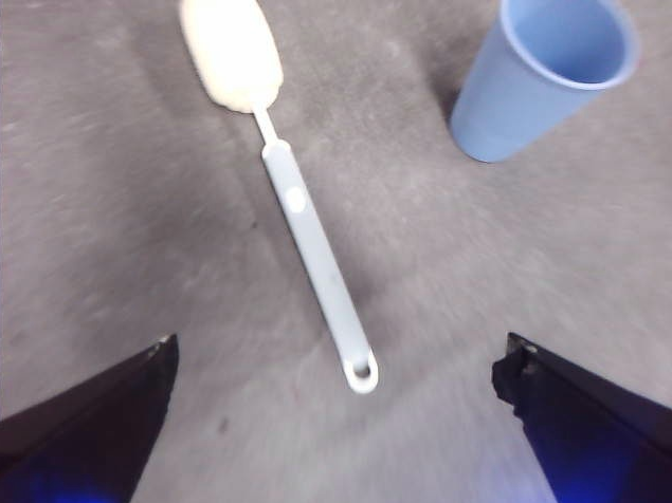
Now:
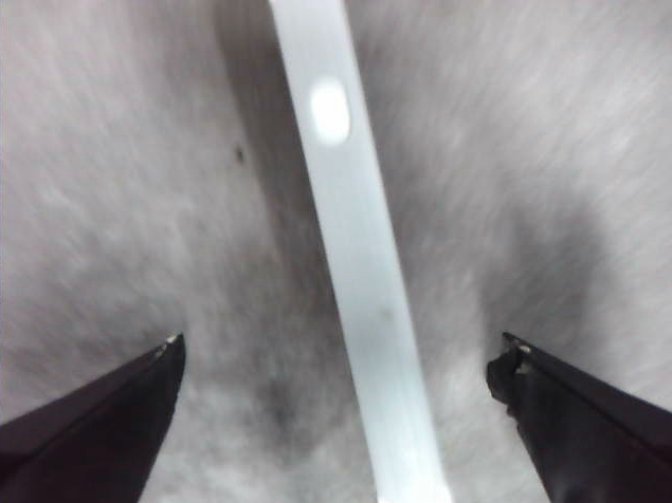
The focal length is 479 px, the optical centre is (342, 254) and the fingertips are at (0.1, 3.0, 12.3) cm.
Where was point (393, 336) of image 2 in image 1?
[338, 291]
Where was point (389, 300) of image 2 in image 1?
[333, 271]
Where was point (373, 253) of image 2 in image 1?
[323, 255]
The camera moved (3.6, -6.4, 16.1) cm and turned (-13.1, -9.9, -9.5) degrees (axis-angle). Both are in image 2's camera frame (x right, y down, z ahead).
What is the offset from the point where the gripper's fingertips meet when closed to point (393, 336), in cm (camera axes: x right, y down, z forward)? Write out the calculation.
Match in image 1: (338, 291)
Lens distortion: small
Corrected for the turn = (338, 291) rotated by (13.1, 9.9, 9.5) degrees = (425, 187)
Shift in y = 187 − 336 = -149 px
Pixels from centre = 187 − 254 = -67 px
Depth = (focal length × move down − pixels from centre × move ahead) ÷ shift = (479 × (-6.4) − (-67) × 16.1) ÷ (-149) = (-3065.6 − (-1078.7)) ÷ (-149) = -1986.9 ÷ (-149) = 13.3 cm
Right of the camera = (x − centre x) × depth ÷ focal length = (393 − 342) × 13.3 ÷ 479 = 1.4 cm
Down from the camera = (y − centre y) × depth ÷ focal length = (336 − 254) × 13.3 ÷ 479 = 2.3 cm
Offset = (right, down, depth) − fingertips = (1.4, 2.3, 13.3) − (0.1, 3.0, 12.3) = (1.3, -0.7, 1.0) cm
Between the fingers? maybe
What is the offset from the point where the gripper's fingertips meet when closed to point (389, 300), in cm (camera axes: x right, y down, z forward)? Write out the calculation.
Match in image 1: (333, 271)
Lens distortion: small
Corrected for the turn = (333, 271) rotated by (13.1, 9.9, 9.5) degrees = (423, 165)
Shift in y = 165 − 300 = -135 px
Pixels from centre = 165 − 254 = -89 px
Depth = (focal length × move down − pixels from centre × move ahead) ÷ shift = (479 × (-6.4) − (-89) × 16.1) ÷ (-135) = (-3065.6 − (-1432.9)) ÷ (-135) = -1632.7 ÷ (-135) = 12.1 cm
Right of the camera = (x − centre x) × depth ÷ focal length = (389 − 342) × 12.1 ÷ 479 = 1.2 cm
Down from the camera = (y − centre y) × depth ÷ focal length = (300 − 254) × 12.1 ÷ 479 = 1.2 cm
Offset = (right, down, depth) − fingertips = (1.2, 1.2, 12.1) − (0.1, 3.0, 12.3) = (1.1, -1.8, -0.2) cm
Between the fingers? maybe
